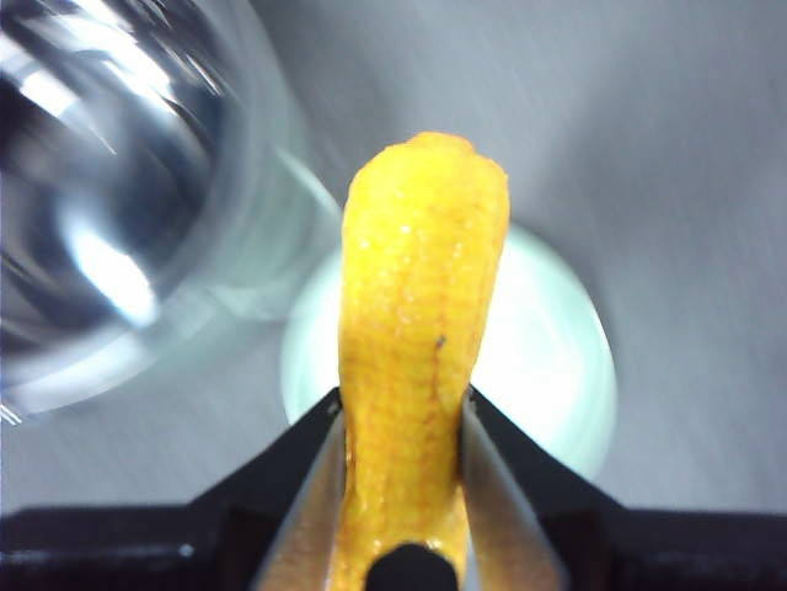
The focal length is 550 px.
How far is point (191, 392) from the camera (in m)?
0.362
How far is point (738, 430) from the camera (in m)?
0.368
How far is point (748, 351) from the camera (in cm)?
37.1
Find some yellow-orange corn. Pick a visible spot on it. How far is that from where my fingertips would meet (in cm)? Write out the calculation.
Where the fingertips would meet: at (402, 400), depth ≈ 13.4 cm
Yellow-orange corn: at (427, 206), depth ≈ 10.9 cm
Forward = object depth - fingertip depth = 10.9 - 13.4 = -2.5 cm
Right of the fingertips ≈ 0.5 cm
Down from the fingertips ≈ -4.3 cm
Total distance = sqrt(forward^2 + right^2 + down^2) = sqrt((-2.5)^2 + 0.5^2 + (-4.3)^2) = 5.0 cm
